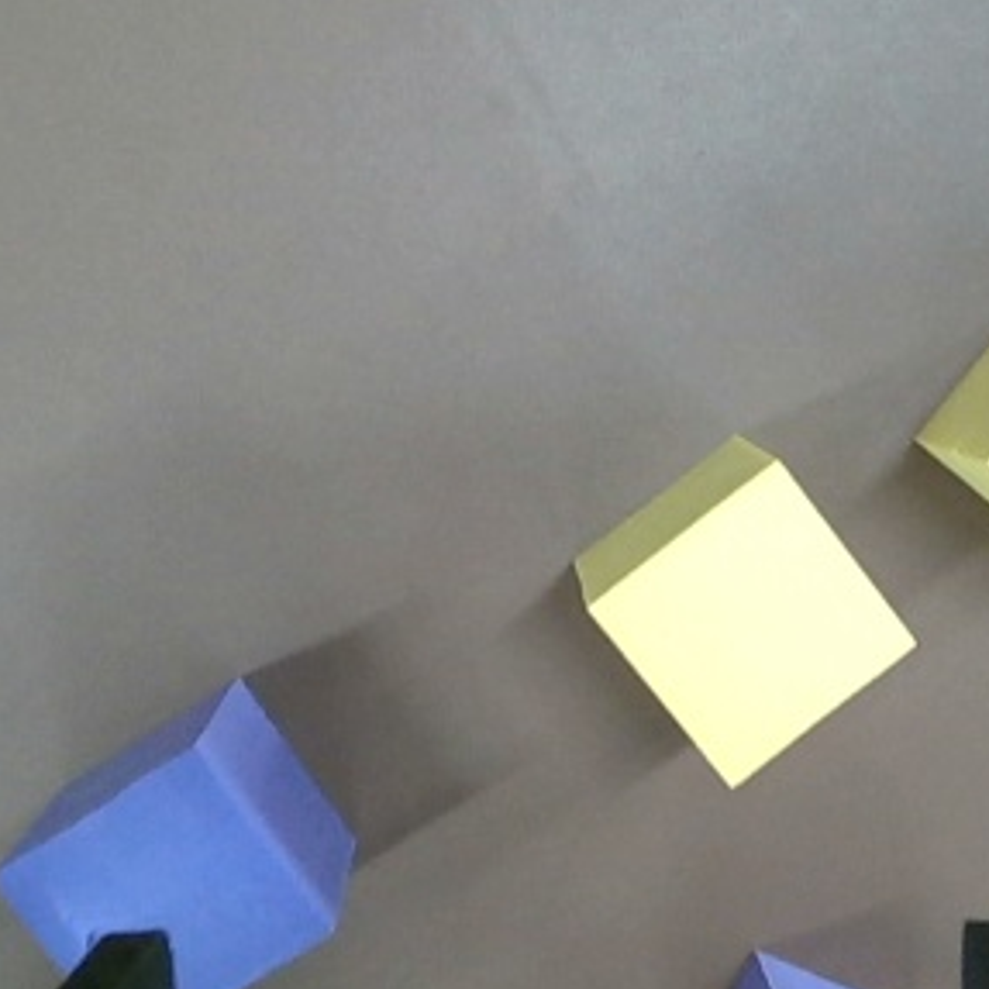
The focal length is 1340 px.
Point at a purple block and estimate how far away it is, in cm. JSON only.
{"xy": [194, 835], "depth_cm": 32.8}
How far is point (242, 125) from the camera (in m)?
0.362
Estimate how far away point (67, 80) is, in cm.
35.5
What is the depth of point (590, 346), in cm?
38.1
